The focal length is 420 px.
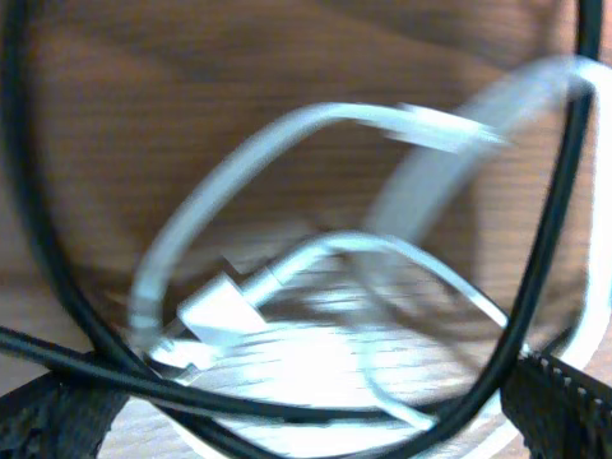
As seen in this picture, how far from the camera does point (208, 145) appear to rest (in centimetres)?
8.7

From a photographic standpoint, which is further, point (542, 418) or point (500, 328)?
point (500, 328)

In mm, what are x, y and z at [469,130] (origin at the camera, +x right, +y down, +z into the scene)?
(39, -24, 97)

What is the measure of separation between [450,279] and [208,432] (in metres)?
0.075

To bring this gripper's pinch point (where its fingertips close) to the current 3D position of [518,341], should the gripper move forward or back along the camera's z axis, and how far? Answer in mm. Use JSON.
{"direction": "forward", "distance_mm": 18}

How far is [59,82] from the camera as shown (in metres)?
0.079

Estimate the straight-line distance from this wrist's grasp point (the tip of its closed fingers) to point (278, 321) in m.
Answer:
0.016

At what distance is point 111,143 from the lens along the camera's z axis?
84 mm

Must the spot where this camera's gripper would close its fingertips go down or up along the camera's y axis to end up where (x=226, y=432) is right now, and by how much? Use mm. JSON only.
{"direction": "down", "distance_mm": 20}

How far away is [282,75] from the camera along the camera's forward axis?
0.086 meters

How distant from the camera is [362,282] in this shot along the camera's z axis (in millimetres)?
105

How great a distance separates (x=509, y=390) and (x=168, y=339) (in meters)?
0.081

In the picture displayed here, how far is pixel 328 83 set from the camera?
88mm

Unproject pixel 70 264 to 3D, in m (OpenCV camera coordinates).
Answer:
(-0.050, 0.008, 0.090)

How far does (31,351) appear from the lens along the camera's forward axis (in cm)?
9.2

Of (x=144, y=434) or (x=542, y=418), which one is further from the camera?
(x=144, y=434)

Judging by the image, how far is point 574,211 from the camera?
11.1 cm

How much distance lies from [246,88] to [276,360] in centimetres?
6.7

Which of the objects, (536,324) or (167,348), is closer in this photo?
(167,348)

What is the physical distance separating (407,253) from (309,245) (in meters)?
0.026

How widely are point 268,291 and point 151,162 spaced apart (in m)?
0.040

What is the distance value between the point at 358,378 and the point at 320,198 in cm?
5.3

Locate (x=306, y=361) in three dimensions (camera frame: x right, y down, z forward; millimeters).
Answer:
(0, 35, 110)

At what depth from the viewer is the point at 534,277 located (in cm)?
11.1

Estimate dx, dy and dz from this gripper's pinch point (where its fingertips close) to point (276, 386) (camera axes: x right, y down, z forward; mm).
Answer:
(-10, 8, 15)
